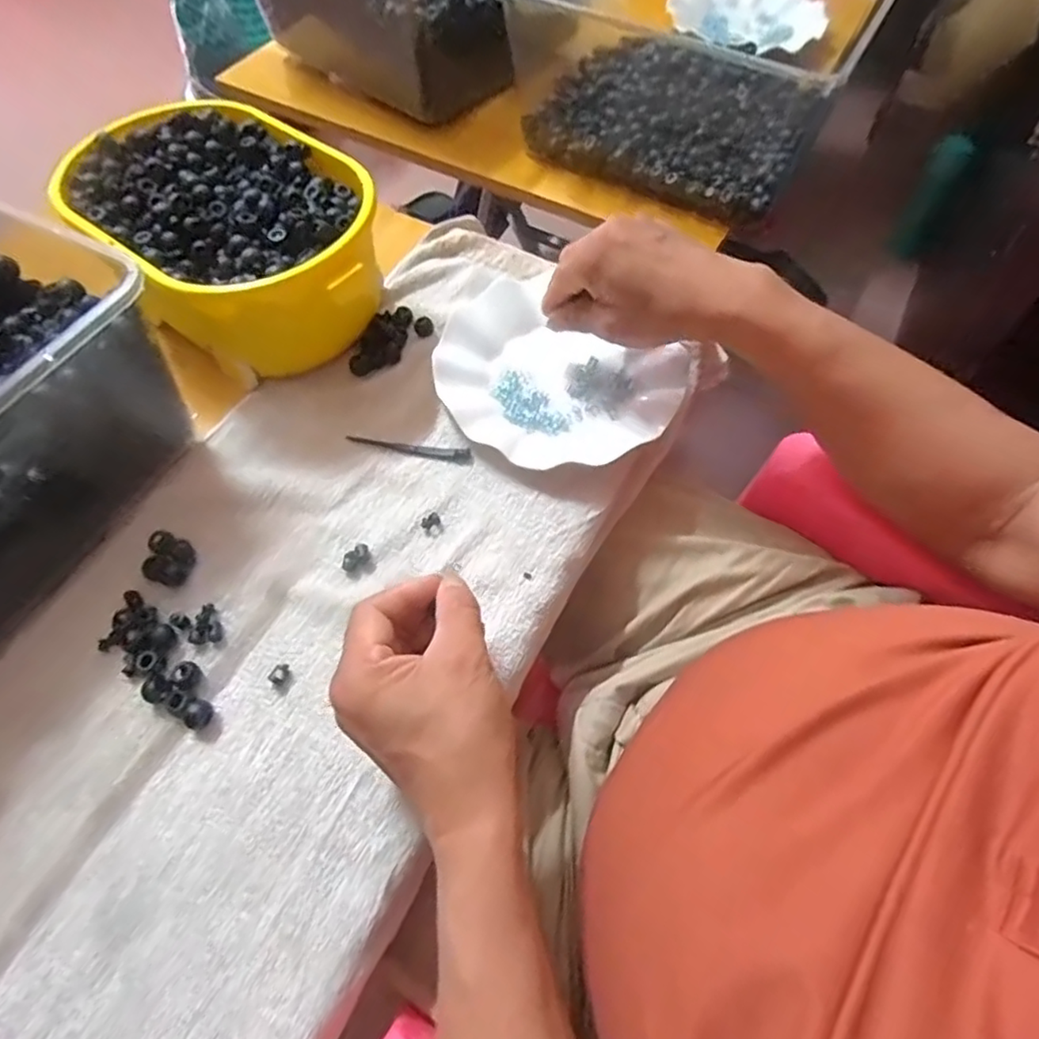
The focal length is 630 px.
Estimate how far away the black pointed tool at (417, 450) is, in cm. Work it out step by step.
Edges: (347, 440), (472, 454)
True size across the view ≈ 9.0 cm
Apparent size = √((472 - 347)² + (454 - 440)²) = 126 px
Depth = focal length · true size / apparent size = 630 · 9.0 / 126 = 45.0 cm
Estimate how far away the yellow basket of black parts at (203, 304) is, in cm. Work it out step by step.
Edges: (76, 144), (373, 317)
True size across the view ≈ 25.8 cm
Apparent size = √((373 - 76)² + (317 - 144)²) = 344 px
Depth = focal length · true size / apparent size = 630 · 25.8 / 344 = 47.2 cm
